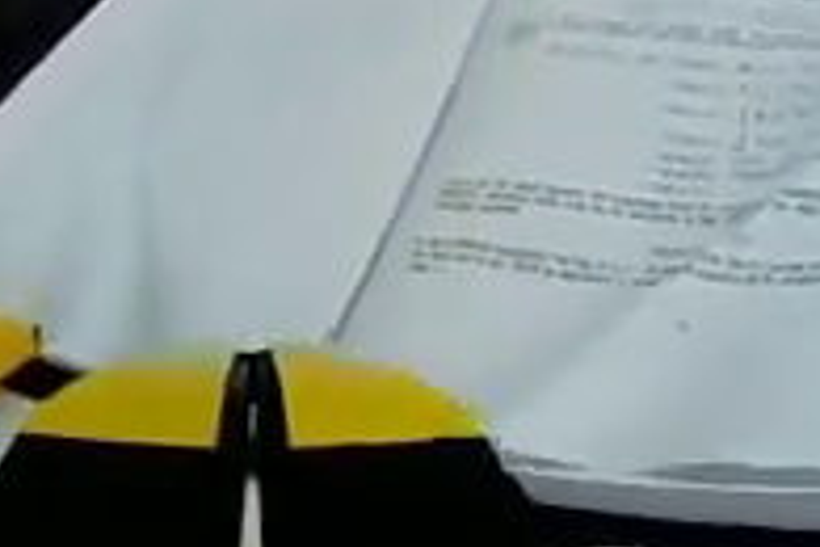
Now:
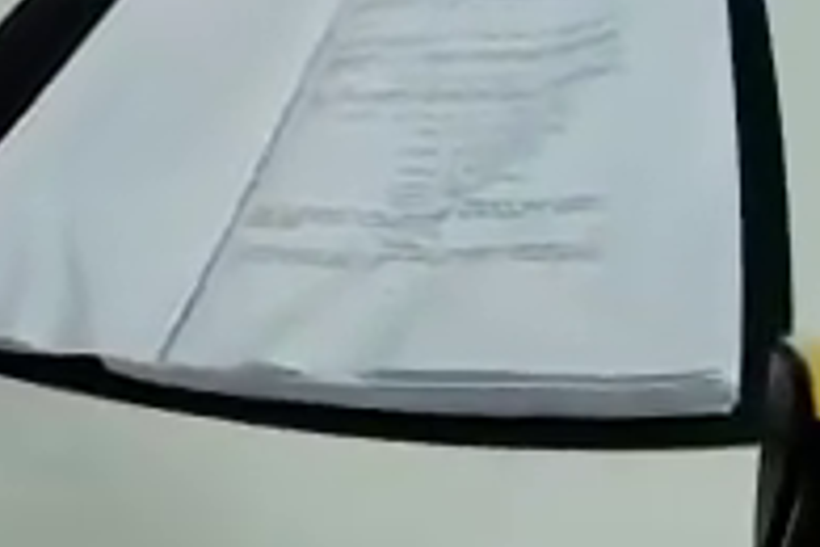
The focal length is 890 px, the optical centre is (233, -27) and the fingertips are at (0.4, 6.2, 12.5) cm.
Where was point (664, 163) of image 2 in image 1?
out of view
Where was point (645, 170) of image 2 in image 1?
out of view
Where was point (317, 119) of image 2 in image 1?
[522, 56]
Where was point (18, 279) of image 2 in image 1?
[74, 248]
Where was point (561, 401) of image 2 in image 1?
out of view
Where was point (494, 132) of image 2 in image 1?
[794, 91]
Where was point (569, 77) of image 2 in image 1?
out of view
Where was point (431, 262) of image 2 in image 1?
[740, 283]
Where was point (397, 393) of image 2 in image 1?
[735, 500]
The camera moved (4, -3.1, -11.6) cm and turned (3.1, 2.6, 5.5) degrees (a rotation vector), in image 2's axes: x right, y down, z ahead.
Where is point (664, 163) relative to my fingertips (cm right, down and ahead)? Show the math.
Match in image 1: out of view, so can't triangulate
Depth ≈ 25.8 cm
Right of the camera ≈ 13.9 cm
Down from the camera ≈ 6.1 cm
From the fingertips = (right, down, depth) - fingertips = (13.9, 6.1, 25.8) - (0.4, 6.2, 12.5) = (13.5, -0.1, 13.3) cm
Between the fingers? no
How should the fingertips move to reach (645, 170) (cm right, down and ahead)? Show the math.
Match in image 1: out of view, so can't triangulate
Depth ≈ 25.9 cm
Right of the camera ≈ 13.2 cm
Down from the camera ≈ 6.3 cm
From the fingertips = (right, down, depth) - fingertips = (13.2, 6.3, 25.9) - (0.4, 6.2, 12.5) = (12.8, 0.1, 13.4) cm
Between the fingers? no
